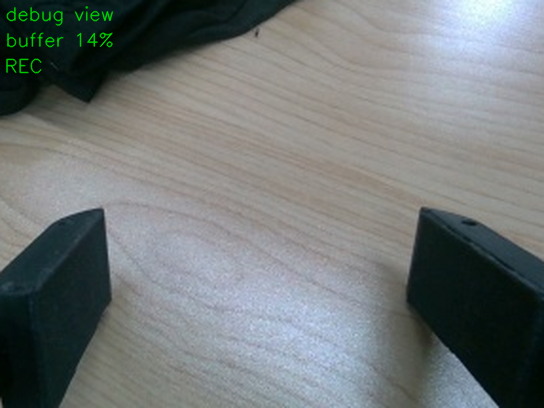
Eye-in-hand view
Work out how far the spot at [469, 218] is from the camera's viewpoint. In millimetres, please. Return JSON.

{"result_mm": 87}

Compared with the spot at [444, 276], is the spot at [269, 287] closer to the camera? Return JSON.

{"result": false}

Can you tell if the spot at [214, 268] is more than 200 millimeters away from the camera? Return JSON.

{"result": false}

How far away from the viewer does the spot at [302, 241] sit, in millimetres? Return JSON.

{"result_mm": 114}

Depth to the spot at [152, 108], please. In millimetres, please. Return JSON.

{"result_mm": 136}

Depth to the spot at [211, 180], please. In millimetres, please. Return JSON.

{"result_mm": 122}

